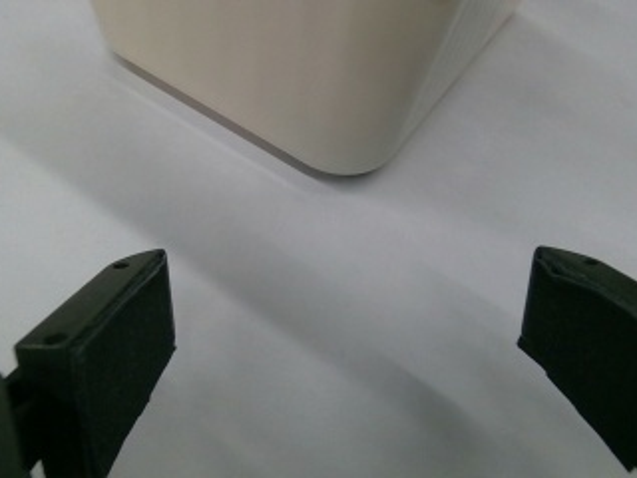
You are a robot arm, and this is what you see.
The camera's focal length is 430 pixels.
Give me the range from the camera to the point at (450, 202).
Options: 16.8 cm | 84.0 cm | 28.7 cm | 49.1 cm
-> 16.8 cm
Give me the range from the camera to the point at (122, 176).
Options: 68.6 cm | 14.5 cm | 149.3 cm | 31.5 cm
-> 14.5 cm
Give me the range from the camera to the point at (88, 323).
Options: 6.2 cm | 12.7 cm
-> 6.2 cm
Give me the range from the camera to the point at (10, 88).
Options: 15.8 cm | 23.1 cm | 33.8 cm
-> 15.8 cm
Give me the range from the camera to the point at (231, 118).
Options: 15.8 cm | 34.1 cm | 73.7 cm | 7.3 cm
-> 15.8 cm
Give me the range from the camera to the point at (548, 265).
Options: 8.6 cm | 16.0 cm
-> 8.6 cm
